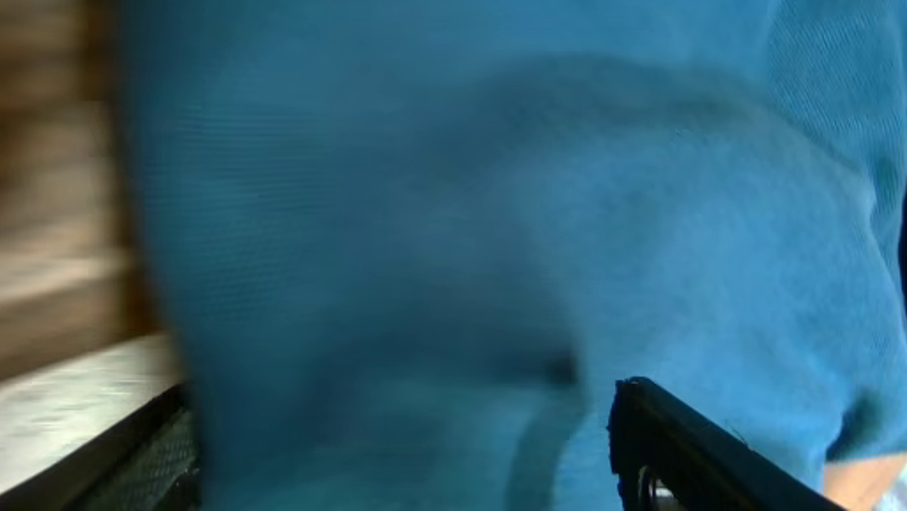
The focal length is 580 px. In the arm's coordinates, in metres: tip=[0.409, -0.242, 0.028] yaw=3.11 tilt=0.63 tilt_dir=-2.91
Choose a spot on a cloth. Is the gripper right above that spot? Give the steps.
Cloth: pixel (531, 103)
Spot straight below the gripper: (403, 377)
Gap right in the picture ≈ 0.032 m
Gap up in the picture ≈ 0.045 m
Picture right, in the arm's axes = (cos(yaw), sin(yaw)) = (cos(3.11), sin(3.11)) = (-1.000, 0.032)
Picture up, in the arm's axes = (-sin(yaw), cos(yaw)) = (-0.032, -1.000)
Move = gap right × picture right + gap up × picture up = 0.032 × (-1.000, 0.032) + 0.045 × (-0.032, -1.000) = (-0.033, -0.044) m
Goal = tip + move = (0.409, -0.242) + (-0.033, -0.044) = (0.376, -0.286) m
Distance to move = √((-0.033)² + (-0.044)²) = 0.055 m
Lined up (within 0.02 m)? 0.055 ≥ 0.02, so no
